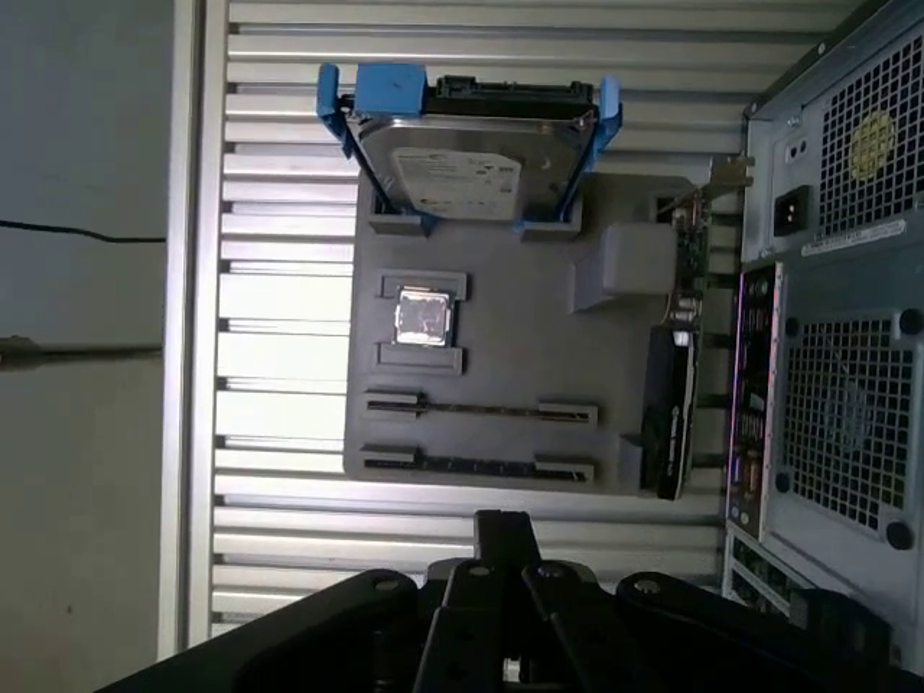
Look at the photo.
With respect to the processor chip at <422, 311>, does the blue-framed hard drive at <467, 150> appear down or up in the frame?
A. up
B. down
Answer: A.
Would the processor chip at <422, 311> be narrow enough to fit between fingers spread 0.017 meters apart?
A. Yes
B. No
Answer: B.
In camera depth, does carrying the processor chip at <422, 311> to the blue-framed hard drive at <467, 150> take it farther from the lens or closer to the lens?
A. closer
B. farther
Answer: A.
